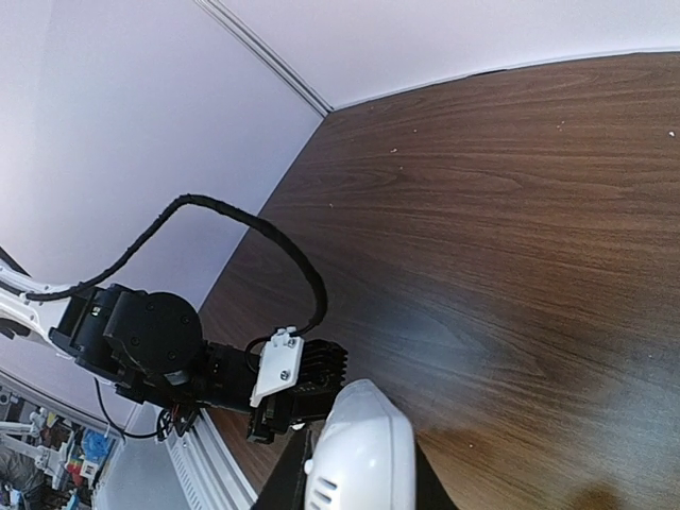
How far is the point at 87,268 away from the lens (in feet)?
2.141

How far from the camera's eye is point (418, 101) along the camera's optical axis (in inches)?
24.26

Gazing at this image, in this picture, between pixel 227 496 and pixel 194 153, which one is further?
pixel 194 153

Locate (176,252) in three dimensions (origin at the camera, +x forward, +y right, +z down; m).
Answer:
(0.770, -0.387, -0.001)

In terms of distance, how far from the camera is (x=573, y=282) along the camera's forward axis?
0.266 metres

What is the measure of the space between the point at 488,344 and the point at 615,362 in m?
0.115

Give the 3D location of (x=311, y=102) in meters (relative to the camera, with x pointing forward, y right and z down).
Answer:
(0.914, -0.090, -0.405)

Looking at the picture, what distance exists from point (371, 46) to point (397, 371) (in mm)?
612

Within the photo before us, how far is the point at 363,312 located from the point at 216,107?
2.110ft

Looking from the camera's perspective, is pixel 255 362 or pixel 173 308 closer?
pixel 173 308

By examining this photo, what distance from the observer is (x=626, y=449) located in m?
0.168

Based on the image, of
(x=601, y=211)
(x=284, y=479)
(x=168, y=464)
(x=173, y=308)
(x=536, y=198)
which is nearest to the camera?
(x=284, y=479)

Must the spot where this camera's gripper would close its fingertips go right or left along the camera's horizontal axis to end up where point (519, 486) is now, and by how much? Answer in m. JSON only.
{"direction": "right", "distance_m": 0.127}

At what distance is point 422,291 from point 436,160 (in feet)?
0.676

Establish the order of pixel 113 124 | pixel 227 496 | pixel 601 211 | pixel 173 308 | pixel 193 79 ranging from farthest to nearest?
pixel 193 79
pixel 113 124
pixel 227 496
pixel 601 211
pixel 173 308

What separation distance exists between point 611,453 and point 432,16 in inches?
24.83

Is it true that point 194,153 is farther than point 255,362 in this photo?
Yes

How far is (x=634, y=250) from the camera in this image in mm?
236

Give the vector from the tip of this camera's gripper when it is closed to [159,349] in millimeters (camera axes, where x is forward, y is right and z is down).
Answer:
(116, -122, 8)

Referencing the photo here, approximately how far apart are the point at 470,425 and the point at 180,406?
52.4cm

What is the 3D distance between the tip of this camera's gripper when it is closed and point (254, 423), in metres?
0.212

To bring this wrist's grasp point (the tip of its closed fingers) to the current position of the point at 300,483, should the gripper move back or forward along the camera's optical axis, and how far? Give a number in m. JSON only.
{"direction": "back", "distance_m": 0.027}

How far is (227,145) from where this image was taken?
81.2 centimetres

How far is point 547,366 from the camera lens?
0.807 ft

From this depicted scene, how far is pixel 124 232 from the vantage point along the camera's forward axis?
0.695m

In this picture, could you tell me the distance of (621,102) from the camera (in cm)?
30.8

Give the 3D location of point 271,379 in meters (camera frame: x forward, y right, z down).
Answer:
(0.249, -0.054, 0.093)
